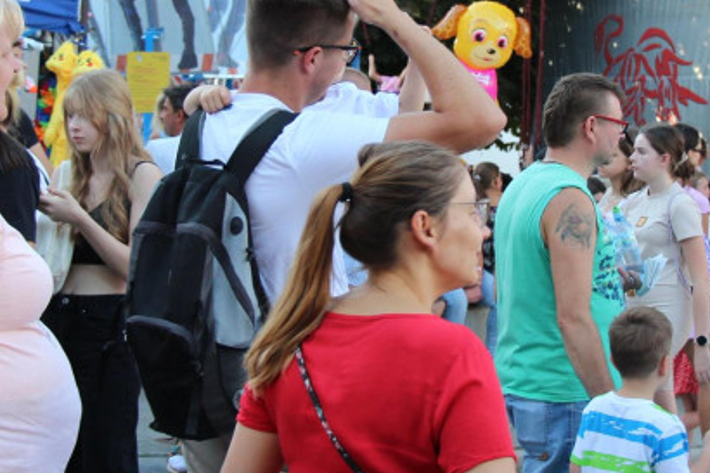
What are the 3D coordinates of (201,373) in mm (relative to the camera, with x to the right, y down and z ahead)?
(-332, 296, 3280)

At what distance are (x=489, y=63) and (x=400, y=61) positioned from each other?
490 inches

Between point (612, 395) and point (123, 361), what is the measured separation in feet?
5.75

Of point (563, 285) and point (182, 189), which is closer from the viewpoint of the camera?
point (182, 189)

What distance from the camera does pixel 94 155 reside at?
17.0 ft

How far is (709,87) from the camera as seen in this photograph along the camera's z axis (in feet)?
65.5

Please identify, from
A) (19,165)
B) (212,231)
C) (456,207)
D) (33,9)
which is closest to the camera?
(456,207)

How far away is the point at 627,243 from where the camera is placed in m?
6.44

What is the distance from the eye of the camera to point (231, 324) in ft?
10.7

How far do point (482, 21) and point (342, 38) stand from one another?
8.71 meters

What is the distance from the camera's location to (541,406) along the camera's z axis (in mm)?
4728

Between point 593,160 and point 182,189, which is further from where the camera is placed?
point 593,160

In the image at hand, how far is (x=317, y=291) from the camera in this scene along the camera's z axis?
2.47 metres

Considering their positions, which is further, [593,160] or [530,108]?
[530,108]

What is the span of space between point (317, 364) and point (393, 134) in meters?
0.91

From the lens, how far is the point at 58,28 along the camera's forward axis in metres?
11.1

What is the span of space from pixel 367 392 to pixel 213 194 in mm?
1006

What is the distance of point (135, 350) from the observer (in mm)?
3307

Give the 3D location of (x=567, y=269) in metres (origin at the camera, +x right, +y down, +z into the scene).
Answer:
(0.65, 0.10, 4.48)

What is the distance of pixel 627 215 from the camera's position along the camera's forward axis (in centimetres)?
740

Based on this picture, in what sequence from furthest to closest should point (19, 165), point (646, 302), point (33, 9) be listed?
point (33, 9)
point (646, 302)
point (19, 165)

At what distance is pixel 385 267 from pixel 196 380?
948 mm

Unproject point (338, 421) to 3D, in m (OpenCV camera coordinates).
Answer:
(-0.02, 0.29, 2.38)
